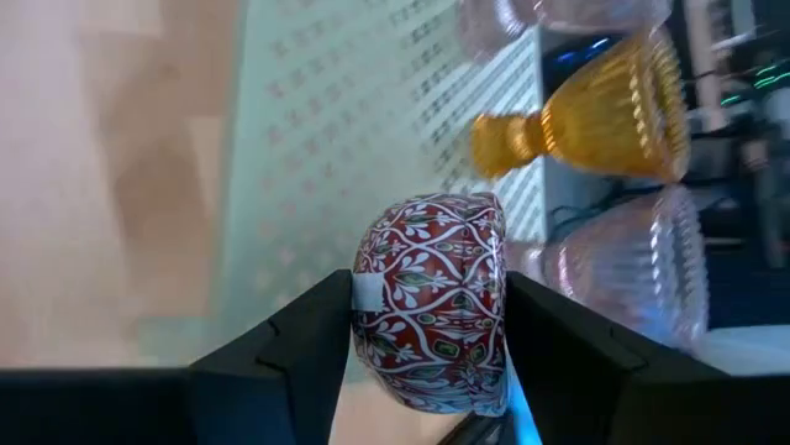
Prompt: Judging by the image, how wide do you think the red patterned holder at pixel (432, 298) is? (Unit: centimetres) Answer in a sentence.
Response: The breadth of the red patterned holder at pixel (432, 298) is about 3.5cm.

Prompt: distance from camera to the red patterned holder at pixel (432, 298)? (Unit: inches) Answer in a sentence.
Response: The depth of the red patterned holder at pixel (432, 298) is 3.6in.

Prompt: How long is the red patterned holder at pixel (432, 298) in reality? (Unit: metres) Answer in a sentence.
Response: The overall length of the red patterned holder at pixel (432, 298) works out to 0.055m.

